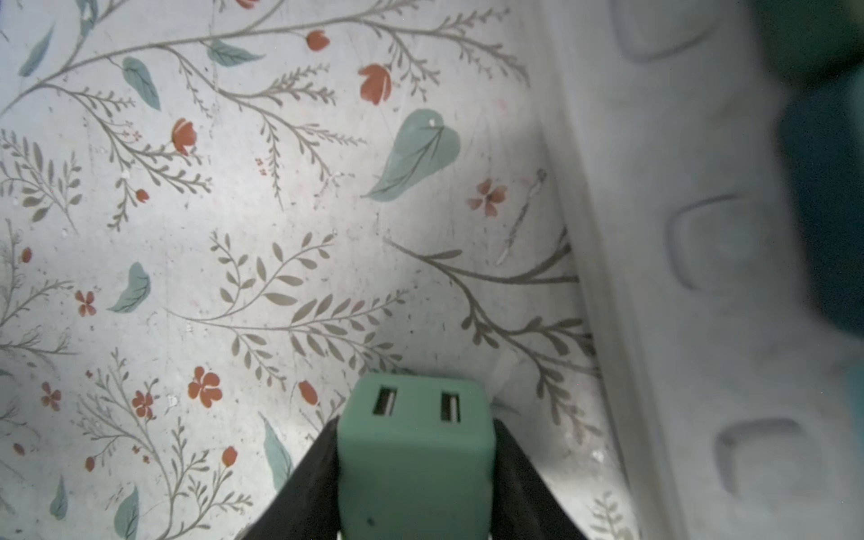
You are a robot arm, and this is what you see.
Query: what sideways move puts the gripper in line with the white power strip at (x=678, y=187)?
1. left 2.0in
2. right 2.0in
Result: 2
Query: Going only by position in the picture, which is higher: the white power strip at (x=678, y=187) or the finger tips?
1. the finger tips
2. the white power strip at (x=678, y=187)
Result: 2
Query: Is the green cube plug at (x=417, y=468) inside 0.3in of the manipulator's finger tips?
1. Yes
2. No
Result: 2
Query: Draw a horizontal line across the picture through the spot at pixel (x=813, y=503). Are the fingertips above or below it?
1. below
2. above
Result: 2
